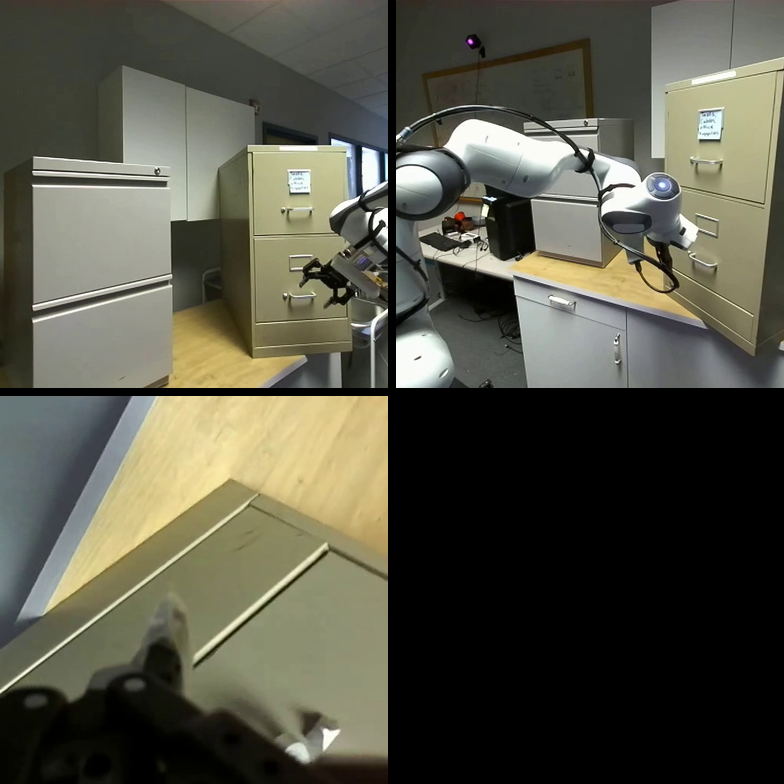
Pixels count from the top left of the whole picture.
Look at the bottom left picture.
Along the viewing direction, how far away is the handle near (x=311, y=744)?
Answer: 0.303m
Could you estimate how far the spot at pixel (x=304, y=560) is from the camera?
Answer: 0.403m
Is it the spot at pixel (x=155, y=445) or the spot at pixel (x=283, y=418) that's closer to the camera?
Answer: The spot at pixel (x=155, y=445)
i need the depth for the spot at pixel (x=161, y=646)
Answer: 0.135m
Could you estimate how far the spot at pixel (x=161, y=528) is from the camera?
Answer: 0.469m
So how far away from us is the spot at pixel (x=92, y=553) in this picture?
Answer: 0.436m
